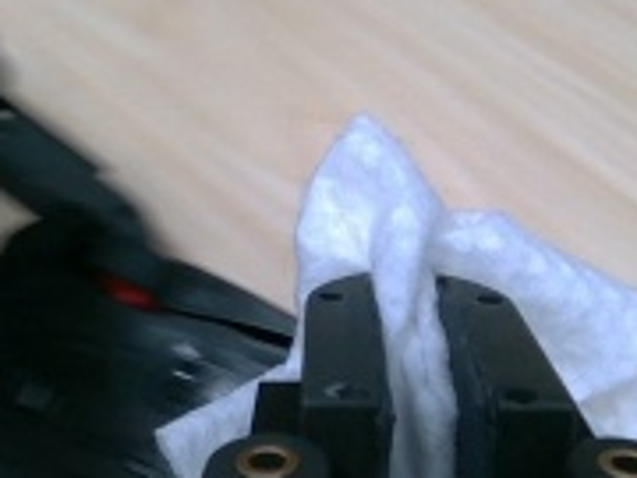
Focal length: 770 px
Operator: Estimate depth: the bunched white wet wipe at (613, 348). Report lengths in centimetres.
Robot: The bunched white wet wipe at (613, 348) sits 10.7 cm from the camera.
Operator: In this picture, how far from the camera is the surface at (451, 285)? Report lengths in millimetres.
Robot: The estimated depth of the surface at (451, 285) from the camera is 101 mm.
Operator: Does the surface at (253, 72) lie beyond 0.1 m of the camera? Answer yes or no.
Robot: yes
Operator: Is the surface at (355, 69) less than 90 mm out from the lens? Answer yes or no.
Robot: no
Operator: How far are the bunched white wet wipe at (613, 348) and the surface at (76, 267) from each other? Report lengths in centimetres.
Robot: The direct distance between the bunched white wet wipe at (613, 348) and the surface at (76, 267) works out to 9.6 cm.
